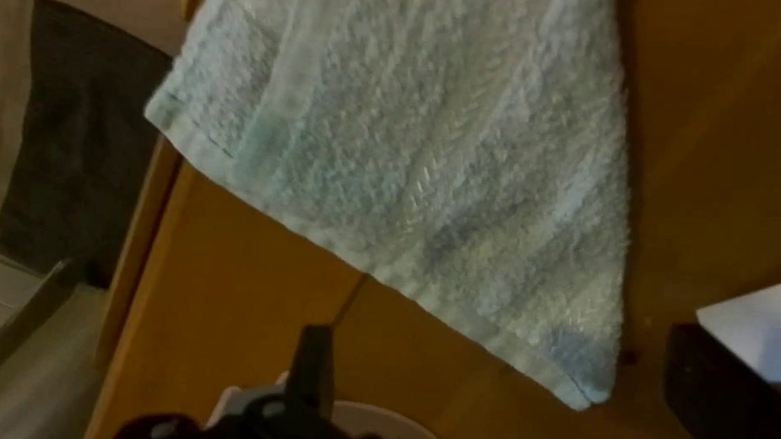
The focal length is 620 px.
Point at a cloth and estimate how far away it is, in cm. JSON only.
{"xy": [432, 145], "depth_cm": 23.3}
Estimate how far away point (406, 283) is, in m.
0.268
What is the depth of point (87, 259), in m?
1.395
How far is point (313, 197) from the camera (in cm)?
23.7
